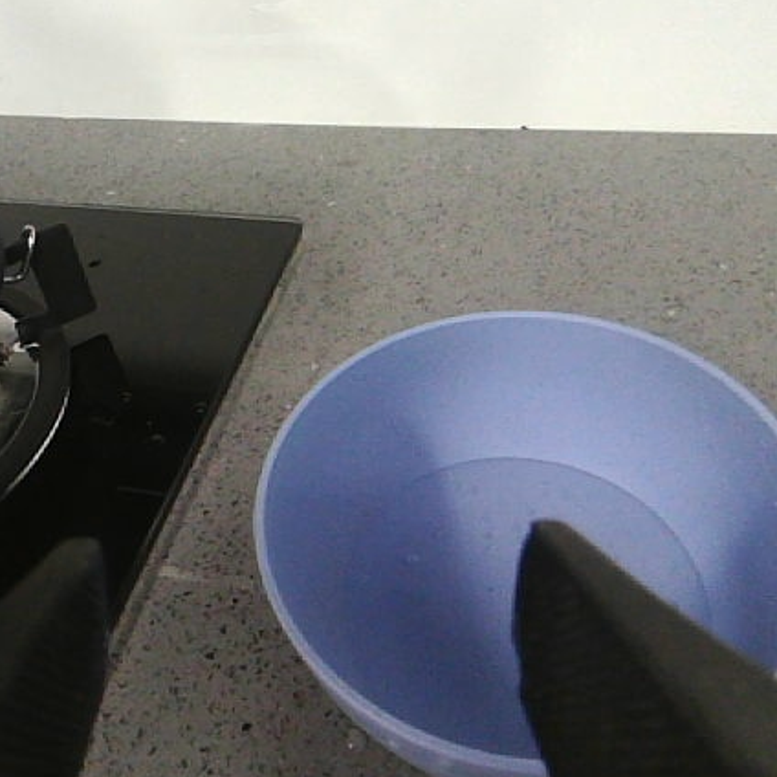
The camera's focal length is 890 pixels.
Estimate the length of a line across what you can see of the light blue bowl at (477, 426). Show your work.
True span ≈ 14.3 cm
Opposite edges: (302, 654), (770, 415)
Apparent span = sqrt((770 - 302)^2 + (654 - 415)^2) = 525 px
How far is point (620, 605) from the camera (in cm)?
9.0
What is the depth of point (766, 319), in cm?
37.9
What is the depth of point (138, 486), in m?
0.352
